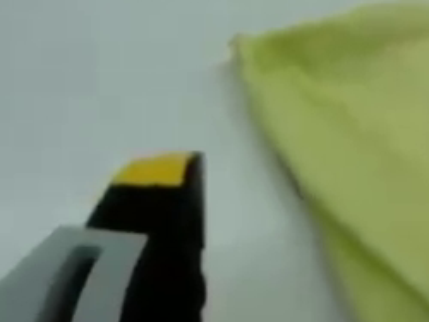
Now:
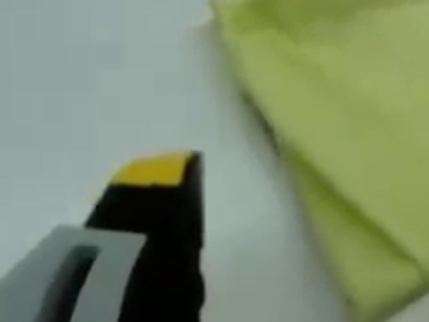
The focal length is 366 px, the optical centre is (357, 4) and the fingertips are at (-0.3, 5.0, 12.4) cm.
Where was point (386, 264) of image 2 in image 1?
[407, 311]
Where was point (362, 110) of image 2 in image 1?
[387, 154]
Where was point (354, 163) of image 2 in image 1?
[378, 212]
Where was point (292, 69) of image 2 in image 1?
[315, 109]
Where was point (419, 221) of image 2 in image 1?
out of view
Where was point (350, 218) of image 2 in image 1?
[377, 272]
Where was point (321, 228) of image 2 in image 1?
[348, 284]
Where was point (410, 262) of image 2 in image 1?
out of view
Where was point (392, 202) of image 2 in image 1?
[414, 252]
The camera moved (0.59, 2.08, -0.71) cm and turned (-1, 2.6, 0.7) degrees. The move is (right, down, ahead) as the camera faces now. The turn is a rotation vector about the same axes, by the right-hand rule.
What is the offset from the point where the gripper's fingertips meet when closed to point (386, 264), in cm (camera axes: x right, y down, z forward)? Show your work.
In image 1: (407, 311)
Lens distortion: too large to triangulate
Depth ≈ 13.2 cm
Right of the camera ≈ 1.3 cm
Down from the camera ≈ 11.6 cm
Offset = (right, down, depth) - fingertips = (1.3, 11.6, 13.2) - (-0.3, 5.0, 12.4) = (1.6, 6.6, 0.8) cm
Between the fingers? no
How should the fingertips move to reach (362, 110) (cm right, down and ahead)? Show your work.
In image 1: (387, 154)
Lens distortion: too large to triangulate
Depth ≈ 20.0 cm
Right of the camera ≈ 0.3 cm
Down from the camera ≈ 6.0 cm
Offset = (right, down, depth) - fingertips = (0.3, 6.0, 20.0) - (-0.3, 5.0, 12.4) = (0.6, 1.0, 7.6) cm
Between the fingers? no
